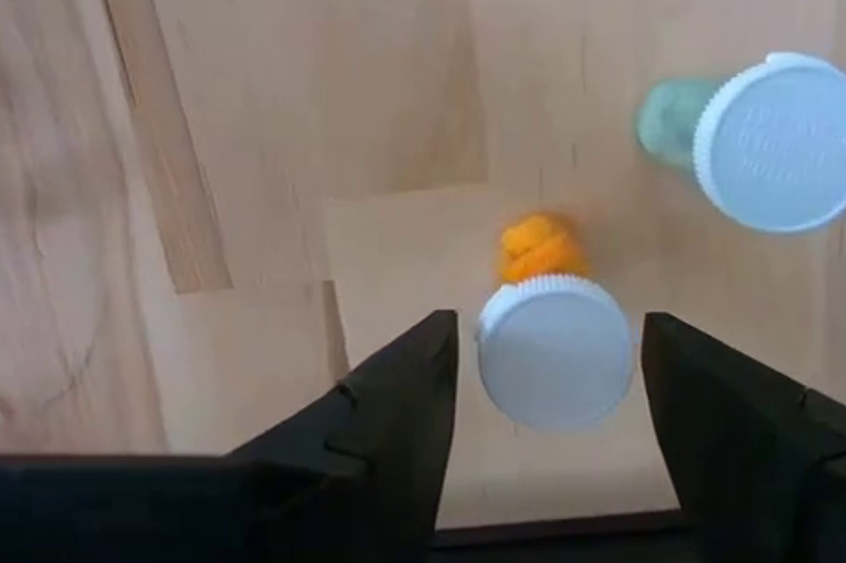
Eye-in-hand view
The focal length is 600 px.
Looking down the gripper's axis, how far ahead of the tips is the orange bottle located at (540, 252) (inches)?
1.7 inches
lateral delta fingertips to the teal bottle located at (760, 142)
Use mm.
right 29 millimetres
